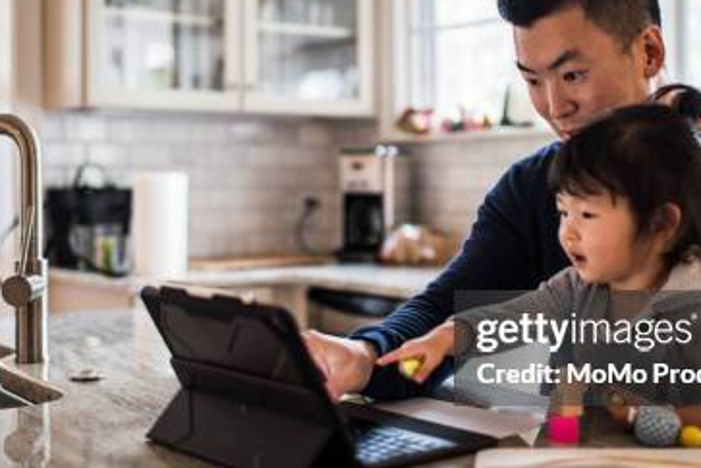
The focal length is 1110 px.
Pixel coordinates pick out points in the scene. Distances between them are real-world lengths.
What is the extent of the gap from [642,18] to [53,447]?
38.7 inches

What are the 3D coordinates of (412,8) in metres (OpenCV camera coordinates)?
(0.24, -0.89, 4.38)

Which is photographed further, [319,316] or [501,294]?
[319,316]

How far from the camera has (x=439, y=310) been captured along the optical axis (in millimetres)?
1670

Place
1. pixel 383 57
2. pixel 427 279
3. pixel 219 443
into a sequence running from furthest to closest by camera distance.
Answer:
pixel 383 57, pixel 427 279, pixel 219 443

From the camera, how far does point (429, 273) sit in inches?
147

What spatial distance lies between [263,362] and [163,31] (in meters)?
3.15

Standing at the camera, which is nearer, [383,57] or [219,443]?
[219,443]

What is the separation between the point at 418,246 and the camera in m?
4.06

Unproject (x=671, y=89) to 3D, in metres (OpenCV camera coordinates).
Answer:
(0.43, -0.19, 1.48)

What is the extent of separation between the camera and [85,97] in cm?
379

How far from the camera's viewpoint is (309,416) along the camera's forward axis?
102cm

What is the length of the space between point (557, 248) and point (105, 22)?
254 centimetres

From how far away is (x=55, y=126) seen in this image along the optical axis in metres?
3.98

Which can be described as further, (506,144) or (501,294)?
(506,144)

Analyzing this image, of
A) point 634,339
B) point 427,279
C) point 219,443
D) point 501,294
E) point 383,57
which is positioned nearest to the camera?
point 219,443

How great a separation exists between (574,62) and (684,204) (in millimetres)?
337

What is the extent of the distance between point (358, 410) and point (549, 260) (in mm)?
574

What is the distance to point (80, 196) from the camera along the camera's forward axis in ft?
12.8

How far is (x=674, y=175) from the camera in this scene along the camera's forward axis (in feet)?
4.15

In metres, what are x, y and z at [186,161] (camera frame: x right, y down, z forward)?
(-0.64, -0.28, 4.31)

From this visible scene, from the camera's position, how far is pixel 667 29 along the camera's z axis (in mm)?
3442

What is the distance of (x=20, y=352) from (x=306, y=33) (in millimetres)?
2761
